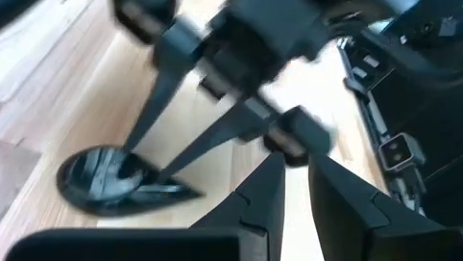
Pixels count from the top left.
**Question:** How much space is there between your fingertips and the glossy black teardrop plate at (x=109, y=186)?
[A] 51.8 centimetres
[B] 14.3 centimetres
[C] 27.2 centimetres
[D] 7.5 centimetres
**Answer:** B

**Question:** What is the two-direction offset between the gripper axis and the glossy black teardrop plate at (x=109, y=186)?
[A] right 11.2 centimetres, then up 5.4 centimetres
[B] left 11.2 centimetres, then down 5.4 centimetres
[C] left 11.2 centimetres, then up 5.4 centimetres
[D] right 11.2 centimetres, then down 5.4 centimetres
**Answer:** B

